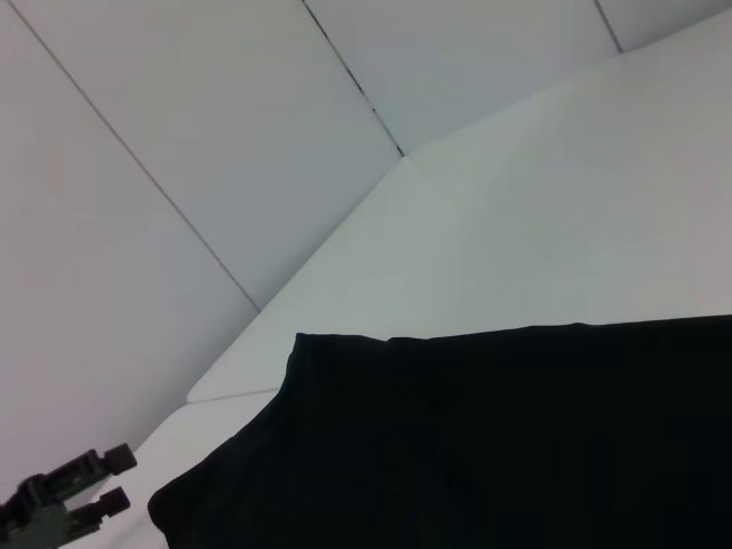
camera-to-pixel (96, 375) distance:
83.0 centimeters
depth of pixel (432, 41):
100.9 centimeters
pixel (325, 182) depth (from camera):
107.4 centimeters
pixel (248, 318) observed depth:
96.3 centimeters
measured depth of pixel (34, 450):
77.9 centimeters
